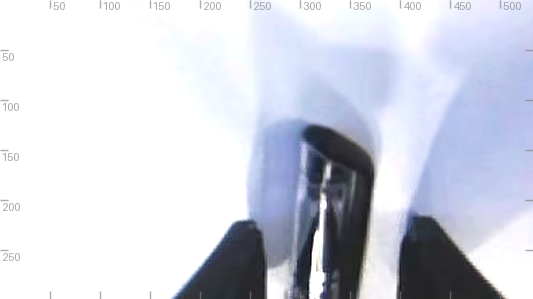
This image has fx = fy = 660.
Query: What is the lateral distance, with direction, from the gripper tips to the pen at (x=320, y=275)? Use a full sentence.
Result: The lateral shift required before the jaws line up with the pen at (x=320, y=275) is 0.1 centimetres to the left.
